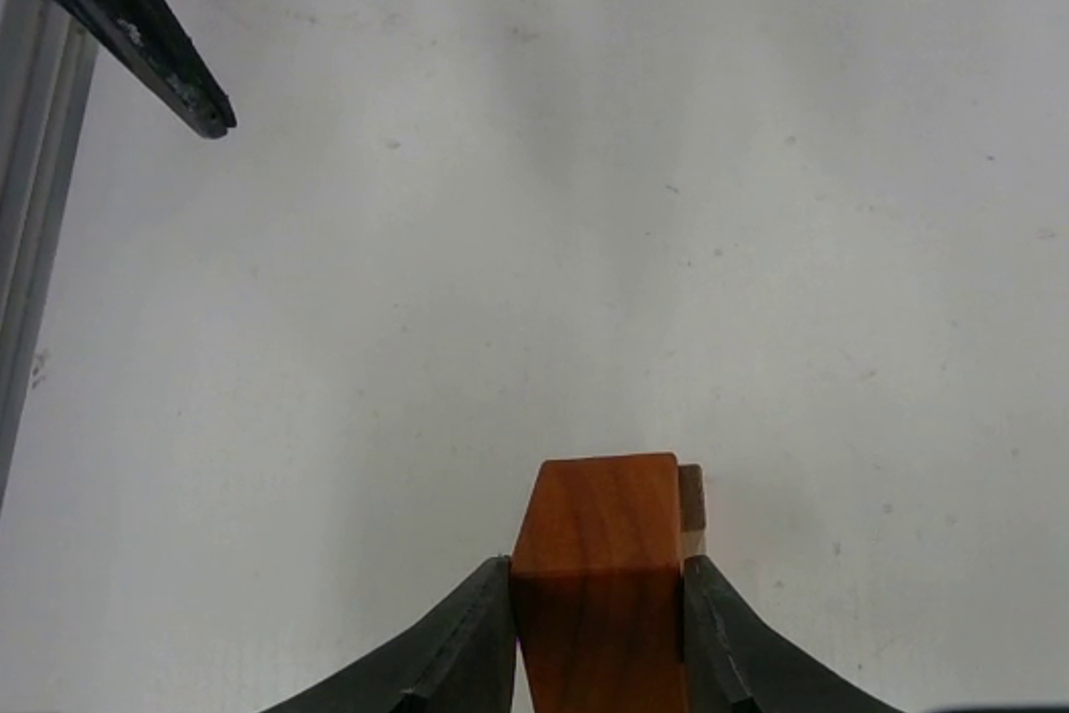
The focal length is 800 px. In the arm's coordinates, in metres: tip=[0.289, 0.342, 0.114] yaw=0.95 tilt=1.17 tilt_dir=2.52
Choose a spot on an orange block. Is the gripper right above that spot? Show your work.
Orange block: at (596, 558)
Spot straight below the gripper: (601, 577)
Offset right in the picture ≈ -0.001 m
Offset up in the picture ≈ 0.001 m
Picture right, in the arm's axes = (cos(yaw), sin(yaw)) = (cos(0.95), sin(0.95)) = (0.582, 0.813)
Picture up, in the arm's axes = (-sin(yaw), cos(yaw)) = (-0.813, 0.582)
Move = offset right × picture right + offset up × picture up = -0.001 × (0.582, 0.813) + 0.001 × (-0.813, 0.582) = (-0.001, 0.000) m
Goal = tip + move = (0.289, 0.342) + (-0.001, 0.000) = (0.288, 0.342) m
Distance to move = √((-0.001)² + 0.000²) = 0.001 m
Lined up (within 0.02 m)? 0.001 < 0.02, so yes
